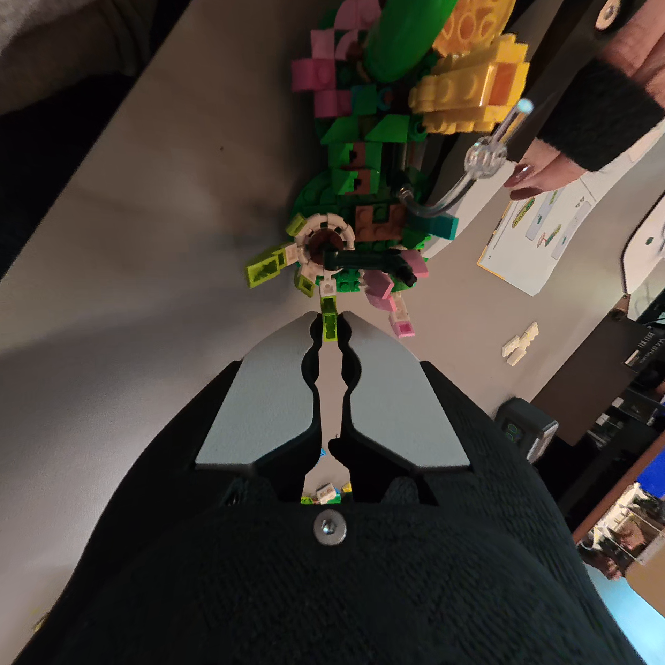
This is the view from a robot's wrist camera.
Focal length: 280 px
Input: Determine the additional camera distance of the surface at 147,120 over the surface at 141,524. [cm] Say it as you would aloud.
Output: five centimetres
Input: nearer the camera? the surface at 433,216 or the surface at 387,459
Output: the surface at 387,459
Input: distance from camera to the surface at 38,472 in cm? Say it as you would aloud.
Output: fourteen centimetres
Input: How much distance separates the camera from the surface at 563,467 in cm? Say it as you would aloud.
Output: one hundred thirty-eight centimetres
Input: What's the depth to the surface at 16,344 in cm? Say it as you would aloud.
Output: eleven centimetres
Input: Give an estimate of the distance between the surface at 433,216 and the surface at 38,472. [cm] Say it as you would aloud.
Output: twenty-two centimetres
